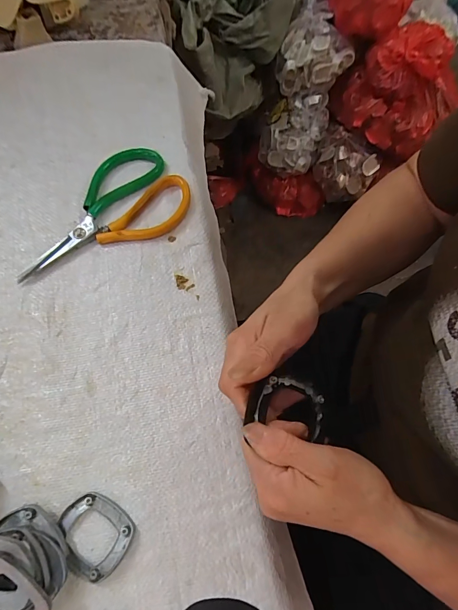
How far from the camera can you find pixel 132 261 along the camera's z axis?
1.201ft

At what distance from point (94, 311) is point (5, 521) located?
0.195 metres

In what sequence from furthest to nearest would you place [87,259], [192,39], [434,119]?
[434,119] → [192,39] → [87,259]

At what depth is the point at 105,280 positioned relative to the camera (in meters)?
0.357

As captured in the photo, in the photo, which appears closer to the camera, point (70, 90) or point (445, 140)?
point (445, 140)

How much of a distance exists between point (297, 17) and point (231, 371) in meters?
1.179

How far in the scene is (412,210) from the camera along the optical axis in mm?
320

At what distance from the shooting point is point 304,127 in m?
1.147

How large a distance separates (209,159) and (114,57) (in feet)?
2.580

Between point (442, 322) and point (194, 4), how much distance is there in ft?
3.252

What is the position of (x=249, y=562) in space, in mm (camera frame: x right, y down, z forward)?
(16, 209, 240)

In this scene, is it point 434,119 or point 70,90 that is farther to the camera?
point 434,119

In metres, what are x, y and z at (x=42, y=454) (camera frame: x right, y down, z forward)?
(-0.165, 0.137, 0.282)

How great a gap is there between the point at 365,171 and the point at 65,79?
35.85 inches

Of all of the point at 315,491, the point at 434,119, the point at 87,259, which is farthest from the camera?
the point at 434,119

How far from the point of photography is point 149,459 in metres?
0.279

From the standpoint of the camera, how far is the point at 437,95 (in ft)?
3.554

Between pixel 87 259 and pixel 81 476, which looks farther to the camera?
pixel 87 259

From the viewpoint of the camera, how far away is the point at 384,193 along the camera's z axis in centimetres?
33.8

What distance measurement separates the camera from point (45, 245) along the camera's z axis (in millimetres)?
374

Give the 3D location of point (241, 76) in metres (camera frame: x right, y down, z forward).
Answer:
(0.034, -0.596, 1.100)

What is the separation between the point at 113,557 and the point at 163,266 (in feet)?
0.872

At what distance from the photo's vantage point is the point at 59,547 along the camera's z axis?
238mm
